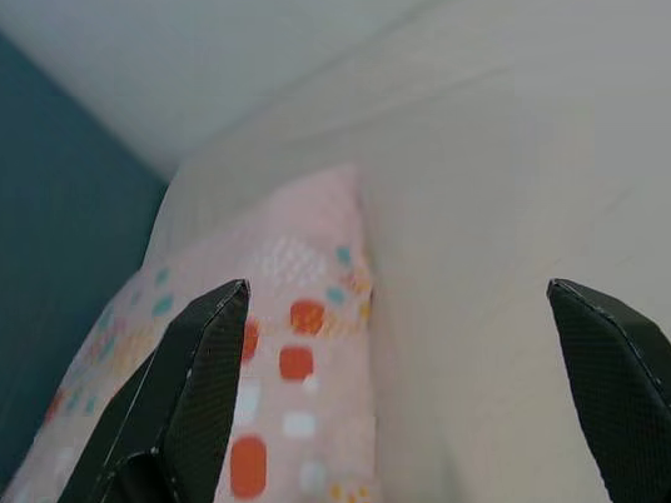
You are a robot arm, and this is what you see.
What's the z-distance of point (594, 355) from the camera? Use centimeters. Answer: 9.2
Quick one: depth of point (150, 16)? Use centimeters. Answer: 78.5
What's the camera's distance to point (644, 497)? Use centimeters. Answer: 7.7
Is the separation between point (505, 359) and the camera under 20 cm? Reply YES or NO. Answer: NO
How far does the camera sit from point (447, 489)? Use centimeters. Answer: 31.7
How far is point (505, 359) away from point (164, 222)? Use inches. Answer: 25.6
